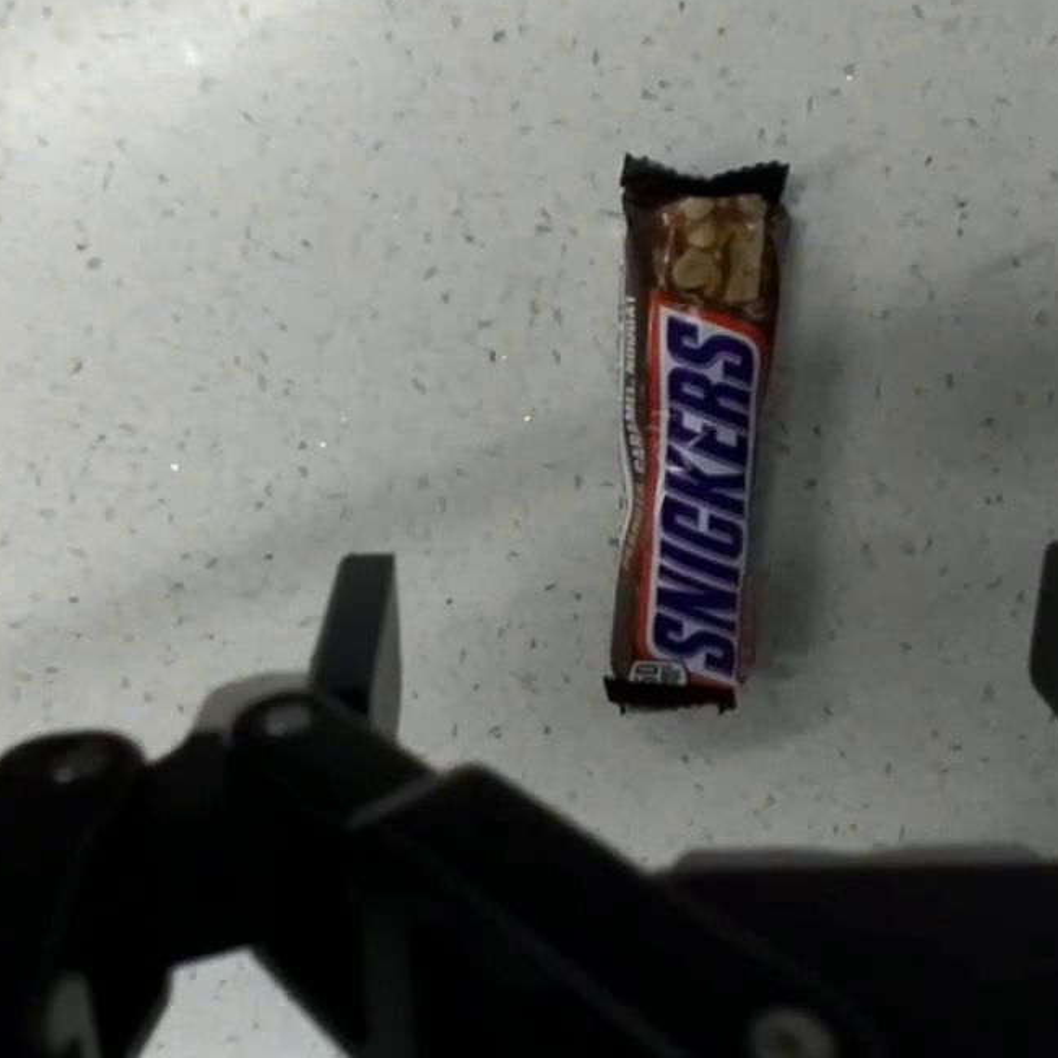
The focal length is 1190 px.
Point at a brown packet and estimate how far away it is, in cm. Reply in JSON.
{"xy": [702, 218], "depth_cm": 24.0}
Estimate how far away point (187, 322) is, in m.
0.269
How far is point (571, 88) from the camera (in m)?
0.257
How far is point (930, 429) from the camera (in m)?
0.269
